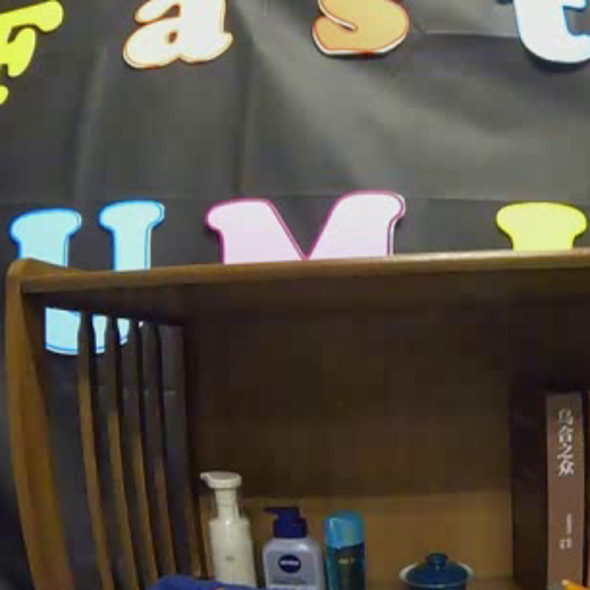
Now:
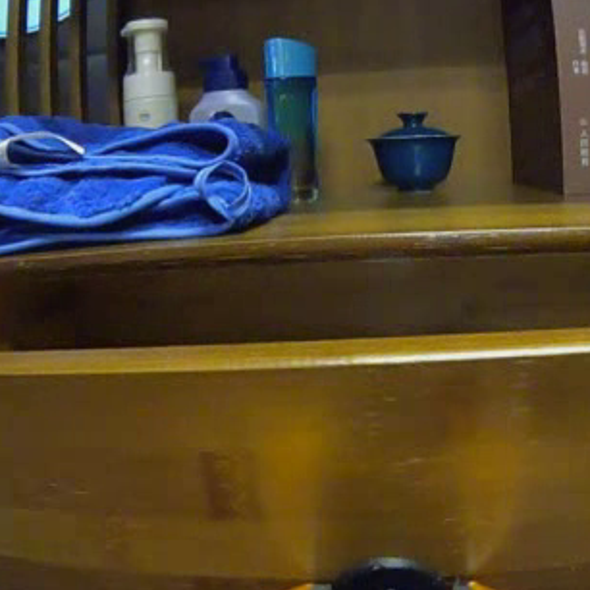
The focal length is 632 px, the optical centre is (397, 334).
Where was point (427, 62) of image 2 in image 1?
[447, 487]
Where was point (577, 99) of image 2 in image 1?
[561, 566]
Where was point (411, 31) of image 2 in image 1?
[436, 459]
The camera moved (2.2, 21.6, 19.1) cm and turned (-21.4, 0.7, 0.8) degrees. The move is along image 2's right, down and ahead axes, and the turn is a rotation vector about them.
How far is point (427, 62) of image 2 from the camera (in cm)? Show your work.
Match in image 1: (447, 487)
Lens distortion: too large to triangulate
Estimated depth ≈ 53.4 cm
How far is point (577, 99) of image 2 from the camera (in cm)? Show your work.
Match in image 1: (561, 566)
Lens distortion: too large to triangulate
Estimated depth ≈ 39.8 cm
